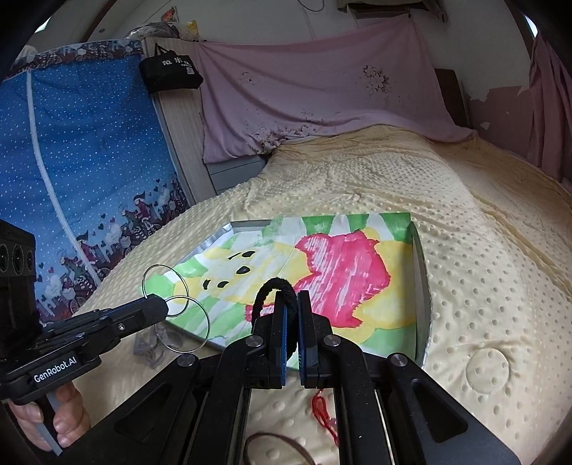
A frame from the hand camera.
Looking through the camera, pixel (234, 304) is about 11 inches away.
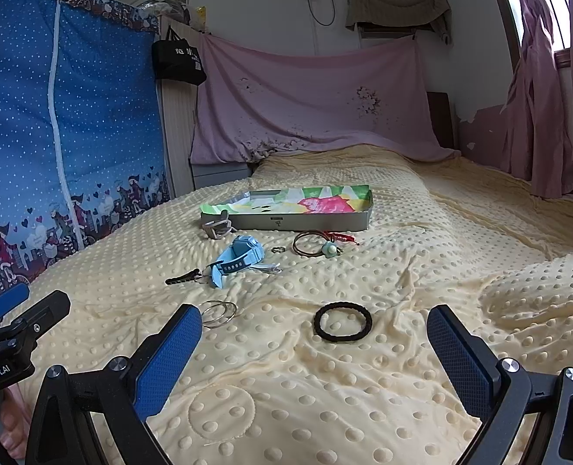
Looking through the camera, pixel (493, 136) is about 43 inches away.
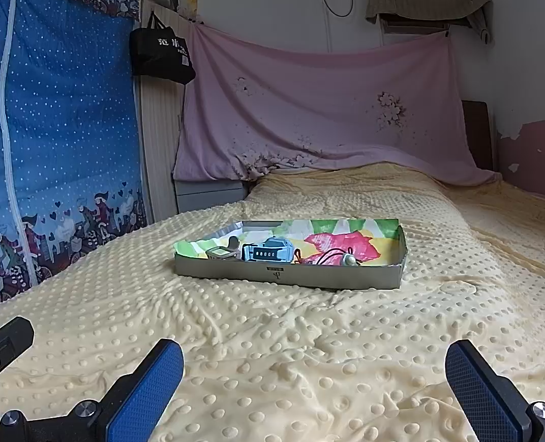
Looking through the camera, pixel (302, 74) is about 72 inches away.
